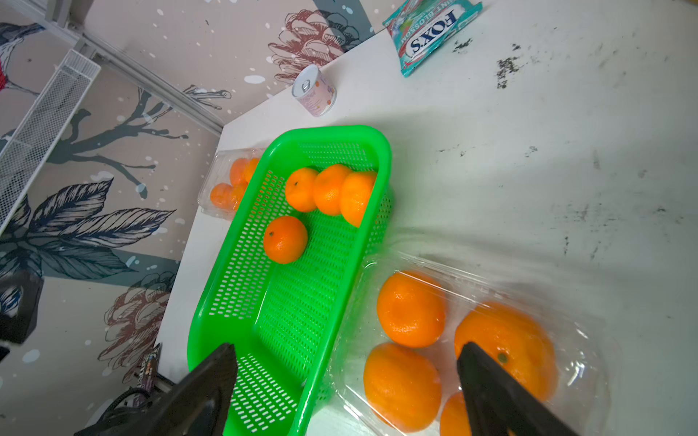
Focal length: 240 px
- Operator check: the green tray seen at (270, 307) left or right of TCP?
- Left.
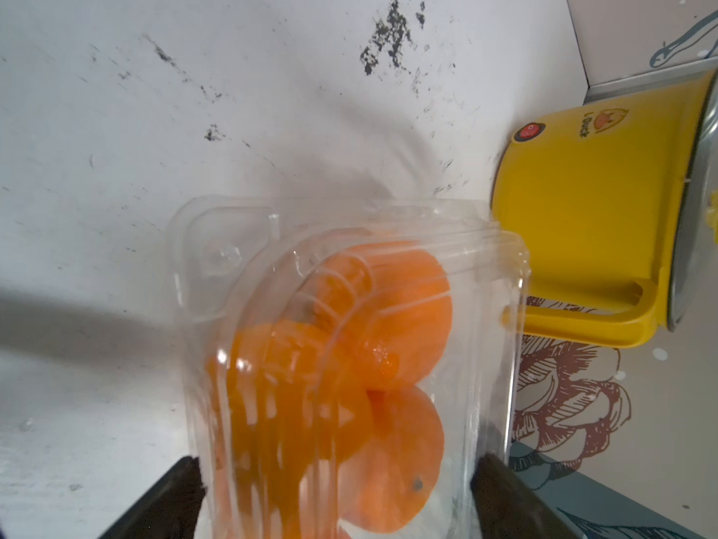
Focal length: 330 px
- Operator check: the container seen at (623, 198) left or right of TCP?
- Right.
